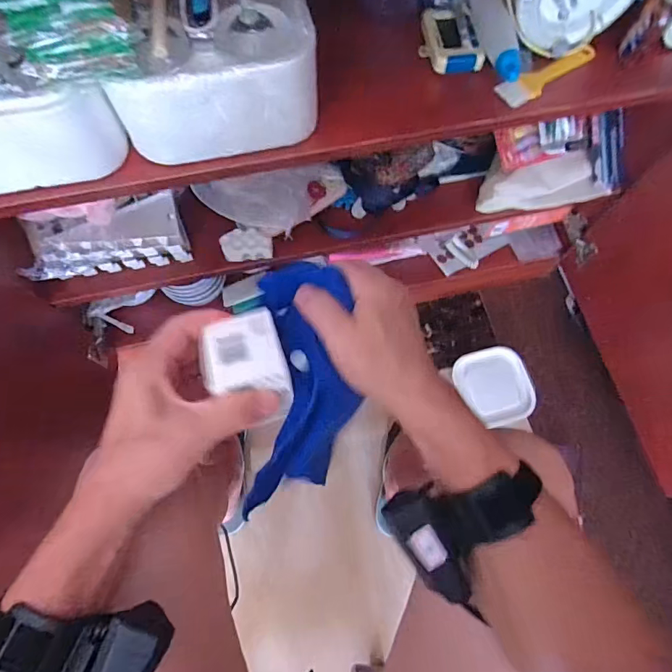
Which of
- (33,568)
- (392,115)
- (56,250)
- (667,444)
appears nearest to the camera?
(33,568)

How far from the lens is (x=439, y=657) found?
1.354 feet

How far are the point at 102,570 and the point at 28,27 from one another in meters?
0.377

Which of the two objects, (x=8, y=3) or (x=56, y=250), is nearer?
(x=8, y=3)

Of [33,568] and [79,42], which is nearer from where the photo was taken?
[33,568]

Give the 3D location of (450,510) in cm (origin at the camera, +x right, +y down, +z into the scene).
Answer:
(7.6, 11.7, 30.8)

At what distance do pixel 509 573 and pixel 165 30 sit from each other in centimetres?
48.4

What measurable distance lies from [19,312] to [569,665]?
64.4 centimetres

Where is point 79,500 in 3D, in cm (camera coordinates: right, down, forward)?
(-15.5, 9.9, 27.8)

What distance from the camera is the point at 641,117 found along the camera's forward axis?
669 millimetres

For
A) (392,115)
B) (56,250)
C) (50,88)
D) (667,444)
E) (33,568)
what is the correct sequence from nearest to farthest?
(33,568)
(50,88)
(392,115)
(56,250)
(667,444)

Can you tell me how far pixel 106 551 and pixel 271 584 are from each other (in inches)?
22.66

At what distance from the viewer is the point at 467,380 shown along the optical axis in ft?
2.678

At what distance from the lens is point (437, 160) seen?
66.7 centimetres

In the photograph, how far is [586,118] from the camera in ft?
2.235

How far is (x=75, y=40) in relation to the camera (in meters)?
0.343

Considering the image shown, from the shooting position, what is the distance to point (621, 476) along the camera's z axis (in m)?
0.881

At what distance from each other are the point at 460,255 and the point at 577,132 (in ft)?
0.883

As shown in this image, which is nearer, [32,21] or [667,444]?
[32,21]

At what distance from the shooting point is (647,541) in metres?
0.851

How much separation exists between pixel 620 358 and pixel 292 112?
690 mm

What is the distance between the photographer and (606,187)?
27.56 inches

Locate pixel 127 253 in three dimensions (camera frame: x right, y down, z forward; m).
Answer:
(-0.274, -0.109, 0.604)
